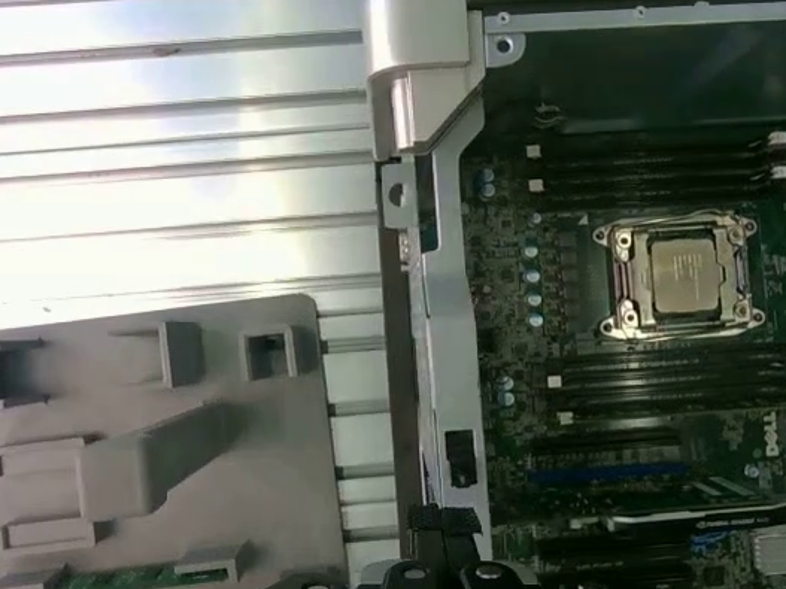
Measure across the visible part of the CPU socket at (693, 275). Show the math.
True size ≈ 8.5 cm
Endpoints: (611, 282), (748, 271)
Size in pixels = √((748 - 611)² + (282 - 271)²) = 137 px
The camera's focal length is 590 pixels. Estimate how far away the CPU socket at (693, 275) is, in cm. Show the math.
Depth = focal length · true size / size in pixels = 590 · 8.5 / 137 = 36.6 cm
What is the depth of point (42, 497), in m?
0.355
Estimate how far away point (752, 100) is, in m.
0.327
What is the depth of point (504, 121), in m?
0.333
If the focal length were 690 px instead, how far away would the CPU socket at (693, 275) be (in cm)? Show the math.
Depth = focal length · true size / size in pixels = 690 · 8.5 / 137 = 42.8 cm
